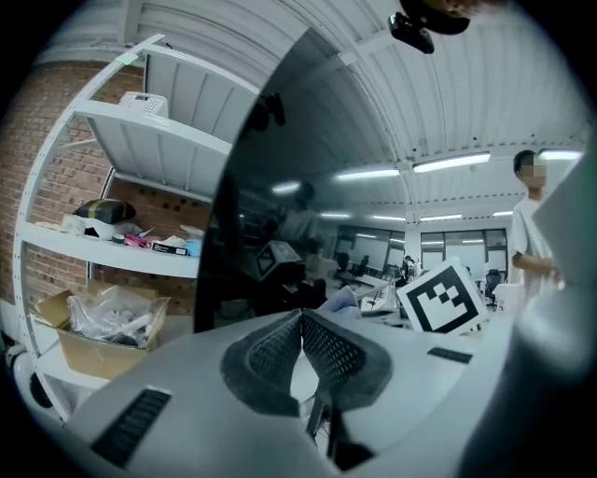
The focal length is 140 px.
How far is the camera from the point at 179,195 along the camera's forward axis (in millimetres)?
775

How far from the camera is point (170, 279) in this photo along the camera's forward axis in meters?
0.737

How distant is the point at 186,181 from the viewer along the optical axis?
653 millimetres

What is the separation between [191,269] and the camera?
0.377 meters

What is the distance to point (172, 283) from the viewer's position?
0.743 meters

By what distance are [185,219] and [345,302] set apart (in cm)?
107.9

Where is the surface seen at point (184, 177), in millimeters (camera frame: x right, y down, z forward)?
(-629, -341, 609)

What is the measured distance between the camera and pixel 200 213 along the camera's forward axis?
2.892 ft

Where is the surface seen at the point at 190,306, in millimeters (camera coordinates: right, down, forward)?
(-773, 476, 805)

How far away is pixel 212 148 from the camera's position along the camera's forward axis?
14.93 inches

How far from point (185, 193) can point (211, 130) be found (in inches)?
18.52

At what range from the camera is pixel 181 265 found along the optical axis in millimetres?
345

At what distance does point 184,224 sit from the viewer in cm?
80.7

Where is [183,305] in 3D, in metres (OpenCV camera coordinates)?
(-0.812, 0.462, 0.772)

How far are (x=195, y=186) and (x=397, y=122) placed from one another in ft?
7.510
